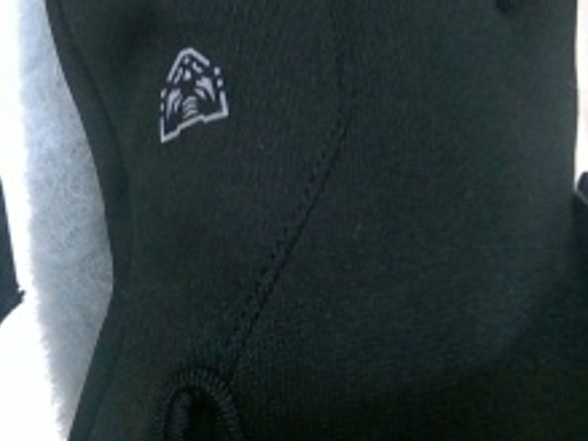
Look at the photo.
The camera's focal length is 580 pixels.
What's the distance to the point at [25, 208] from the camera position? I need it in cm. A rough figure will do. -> From where the picture was taken, the point at [25, 208] is about 17 cm away.
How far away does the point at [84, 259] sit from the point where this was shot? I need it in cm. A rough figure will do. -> The camera sees the point at [84, 259] at a depth of 17 cm.
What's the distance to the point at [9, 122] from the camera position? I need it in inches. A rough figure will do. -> Looking through the camera, the point at [9, 122] is about 7 in away.
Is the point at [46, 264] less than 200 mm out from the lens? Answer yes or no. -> yes
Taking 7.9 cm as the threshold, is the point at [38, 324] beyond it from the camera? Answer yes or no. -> yes
